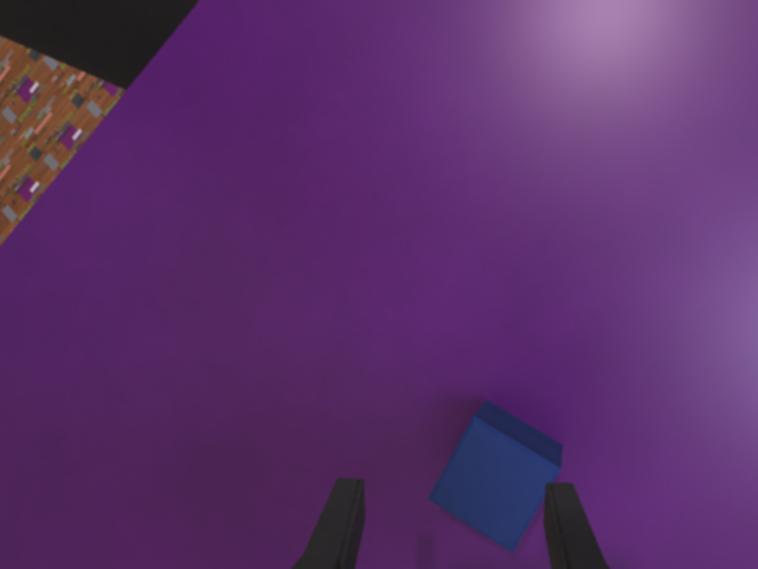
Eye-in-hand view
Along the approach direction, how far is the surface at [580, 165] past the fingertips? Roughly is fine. About 11 centimetres.
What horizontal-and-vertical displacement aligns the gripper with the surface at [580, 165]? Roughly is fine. Right 4 centimetres, then up 5 centimetres.
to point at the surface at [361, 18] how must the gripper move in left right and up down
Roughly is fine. Left 4 centimetres, then up 10 centimetres.
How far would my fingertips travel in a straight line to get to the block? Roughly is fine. About 6 centimetres.
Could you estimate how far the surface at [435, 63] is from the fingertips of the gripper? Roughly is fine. About 15 centimetres.
